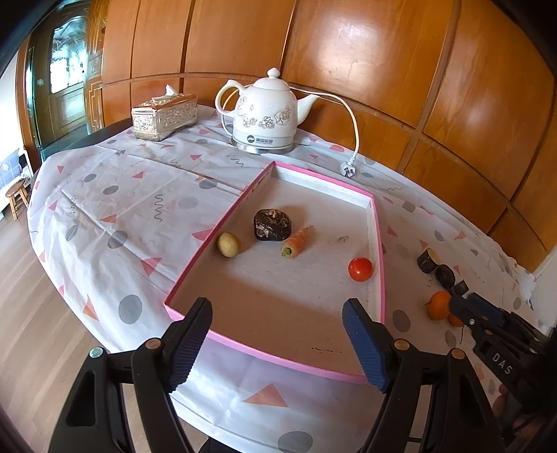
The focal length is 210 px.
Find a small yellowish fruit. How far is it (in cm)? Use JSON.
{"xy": [229, 245], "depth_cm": 21.4}
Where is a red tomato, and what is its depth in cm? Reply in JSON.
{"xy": [360, 268], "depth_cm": 22.3}
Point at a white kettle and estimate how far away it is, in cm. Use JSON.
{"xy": [266, 118], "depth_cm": 38.3}
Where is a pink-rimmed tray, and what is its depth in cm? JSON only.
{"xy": [378, 244], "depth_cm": 25.2}
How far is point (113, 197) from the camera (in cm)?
26.9
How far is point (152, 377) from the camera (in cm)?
5.1
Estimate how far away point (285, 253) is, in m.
0.23
